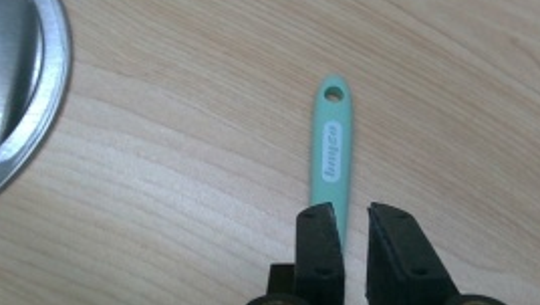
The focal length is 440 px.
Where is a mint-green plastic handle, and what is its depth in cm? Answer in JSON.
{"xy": [333, 99], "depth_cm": 17.8}
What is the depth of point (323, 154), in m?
0.164
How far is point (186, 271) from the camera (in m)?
0.157
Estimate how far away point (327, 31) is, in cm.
18.5
